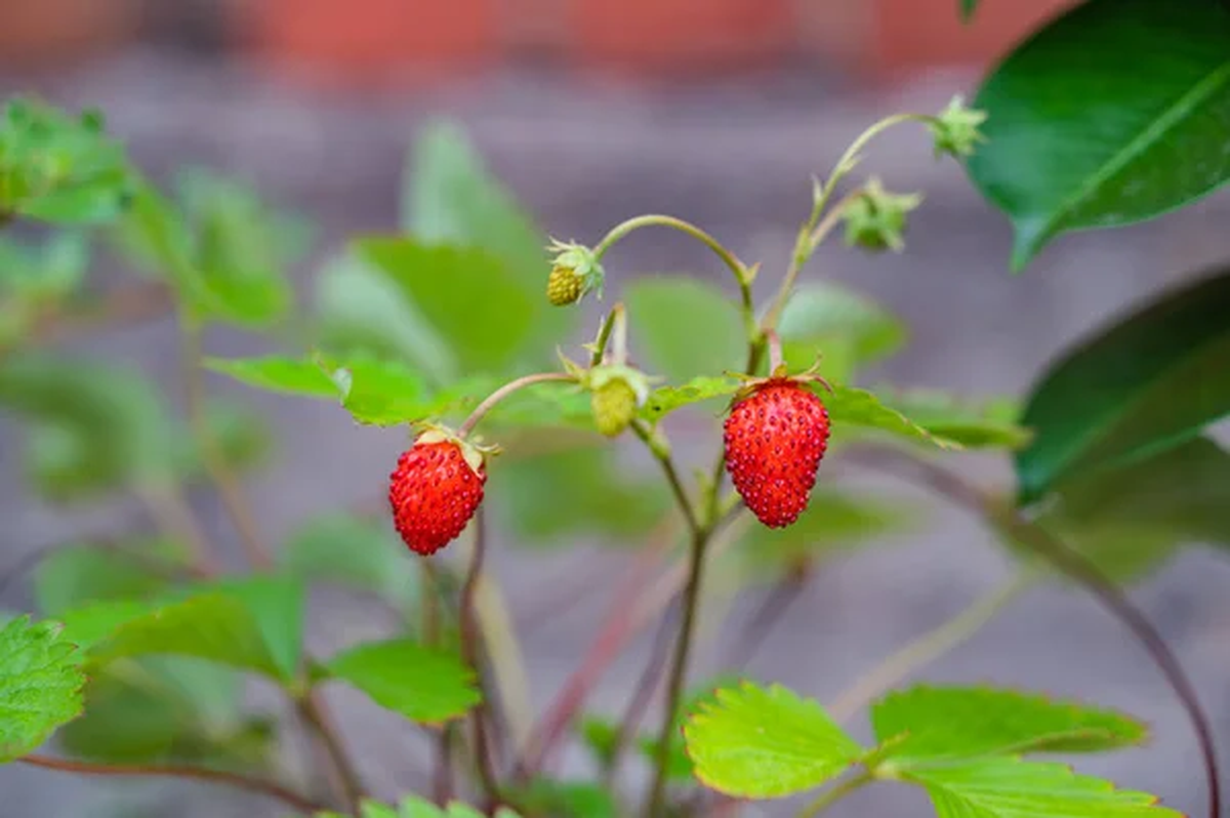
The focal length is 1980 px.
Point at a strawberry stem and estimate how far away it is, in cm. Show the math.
Pixel: (702, 238)
Edges: (628, 220), (751, 290)
Span in pixels = √((751 − 628)² + (290 − 220)²) = 142 px
True span ≈ 1.4 cm
Depth = focal length × true span / span in pixels = 1980 × 1.4 / 142 = 19.5 cm
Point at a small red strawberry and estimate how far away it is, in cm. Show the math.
Pixel: (775, 445)
Edges: (771, 527), (780, 370)
Span in pixels = √((780 − 771)² + (527 − 370)²) = 157 px
True span ≈ 1.5 cm
Depth = focal length × true span / span in pixels = 1980 × 1.5 / 157 = 18.9 cm
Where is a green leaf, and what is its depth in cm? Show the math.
Pixel: (991, 724)
Edges: (872, 724), (1144, 726)
Span in pixels = √((1144 − 872)² + (726 − 724)²) = 272 px
True span ≈ 3.0 cm
Depth = focal length × true span / span in pixels = 1980 × 3.0 / 272 = 21.8 cm
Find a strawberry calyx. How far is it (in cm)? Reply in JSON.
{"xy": [777, 380], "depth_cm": 19.1}
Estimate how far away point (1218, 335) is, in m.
0.246
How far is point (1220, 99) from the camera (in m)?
0.224
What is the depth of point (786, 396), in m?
0.191
